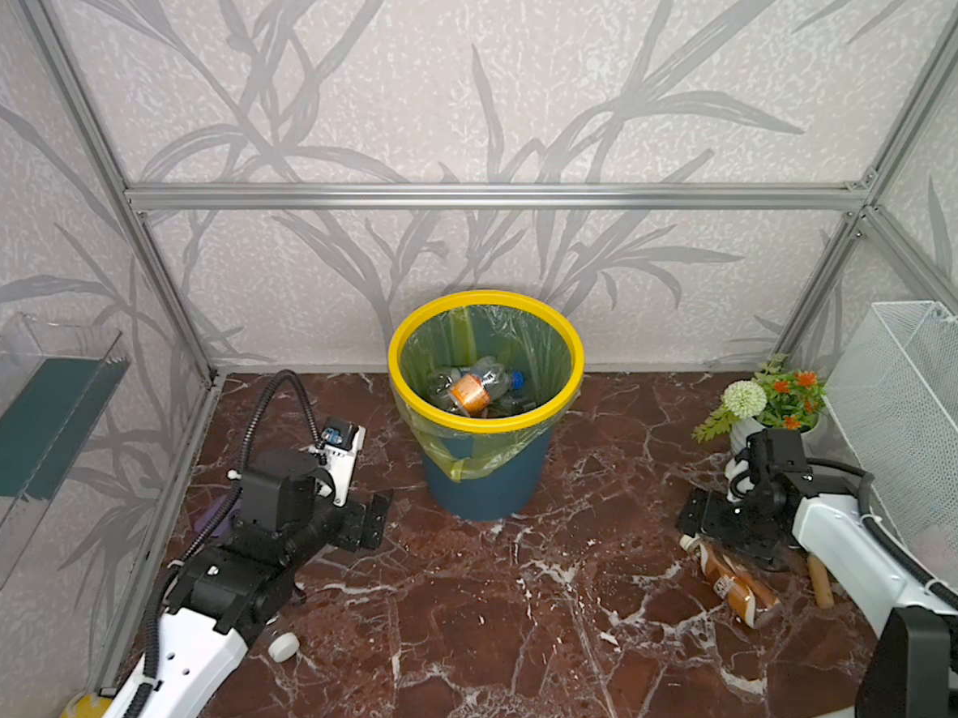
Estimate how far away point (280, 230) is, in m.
1.04
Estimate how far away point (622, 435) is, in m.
1.14
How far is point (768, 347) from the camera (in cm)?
125.0
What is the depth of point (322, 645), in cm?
87.8
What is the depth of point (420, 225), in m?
1.04
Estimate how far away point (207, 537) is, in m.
0.56
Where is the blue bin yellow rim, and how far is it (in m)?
(480, 468), 0.825 m
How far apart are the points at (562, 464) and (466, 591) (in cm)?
30.3
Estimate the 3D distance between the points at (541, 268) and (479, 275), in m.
0.12
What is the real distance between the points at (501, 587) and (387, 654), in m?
0.20
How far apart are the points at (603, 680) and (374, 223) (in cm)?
81.7
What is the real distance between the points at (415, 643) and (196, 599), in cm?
44.8
